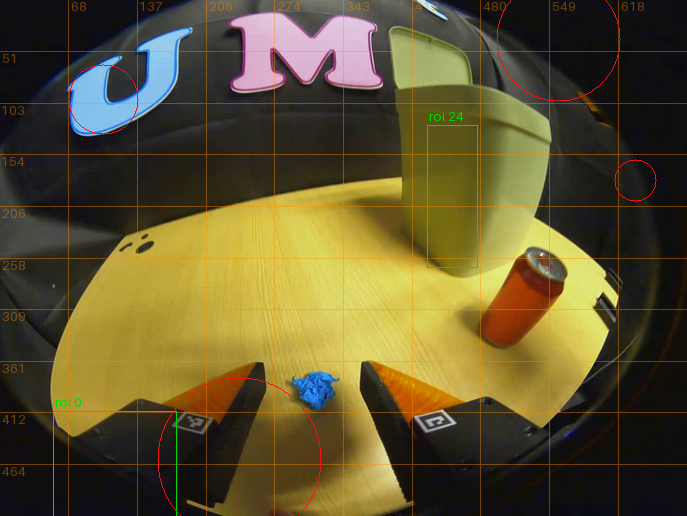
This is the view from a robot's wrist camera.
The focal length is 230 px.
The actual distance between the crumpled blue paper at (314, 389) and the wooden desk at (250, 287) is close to 180 mm.
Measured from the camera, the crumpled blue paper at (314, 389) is 160 mm away.
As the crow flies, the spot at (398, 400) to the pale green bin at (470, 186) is 246 mm.
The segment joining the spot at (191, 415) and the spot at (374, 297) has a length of 235 mm.
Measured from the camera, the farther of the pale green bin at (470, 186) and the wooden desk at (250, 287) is the wooden desk.
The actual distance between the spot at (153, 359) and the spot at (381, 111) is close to 686 mm.
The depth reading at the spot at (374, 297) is 270 mm.
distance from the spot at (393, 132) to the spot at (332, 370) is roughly 586 mm
